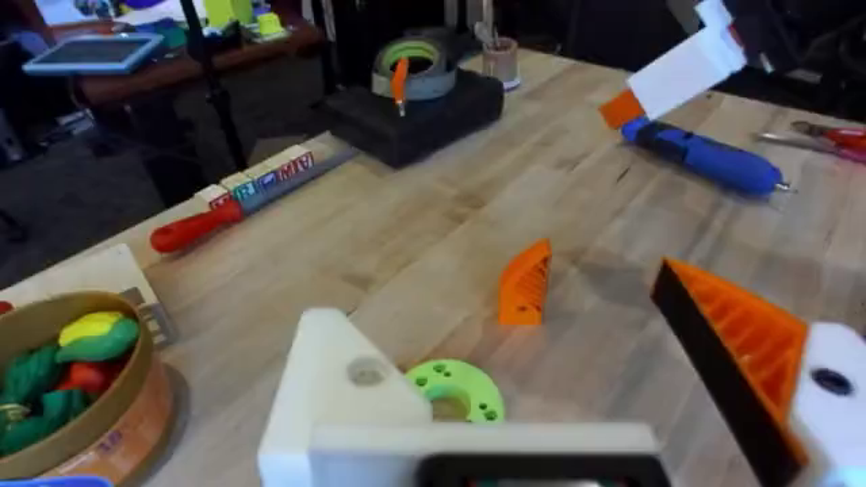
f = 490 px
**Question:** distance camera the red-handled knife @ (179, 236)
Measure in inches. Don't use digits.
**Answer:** Twenty-two inches

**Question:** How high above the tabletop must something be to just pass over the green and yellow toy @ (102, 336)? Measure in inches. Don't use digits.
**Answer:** Four inches

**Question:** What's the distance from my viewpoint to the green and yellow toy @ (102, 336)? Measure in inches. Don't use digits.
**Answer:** Thirteen inches

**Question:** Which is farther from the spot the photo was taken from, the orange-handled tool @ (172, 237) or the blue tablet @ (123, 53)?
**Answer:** The blue tablet

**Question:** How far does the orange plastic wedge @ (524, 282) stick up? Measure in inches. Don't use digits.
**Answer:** Three inches

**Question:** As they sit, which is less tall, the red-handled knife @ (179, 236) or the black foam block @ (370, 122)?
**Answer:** The red-handled knife

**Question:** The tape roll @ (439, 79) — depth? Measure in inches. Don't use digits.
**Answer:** Twenty-eight inches

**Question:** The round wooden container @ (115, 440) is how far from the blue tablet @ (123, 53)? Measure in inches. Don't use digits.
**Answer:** Fifty-three inches

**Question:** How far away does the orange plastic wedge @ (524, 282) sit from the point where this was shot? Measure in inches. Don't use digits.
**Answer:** Seventeen inches

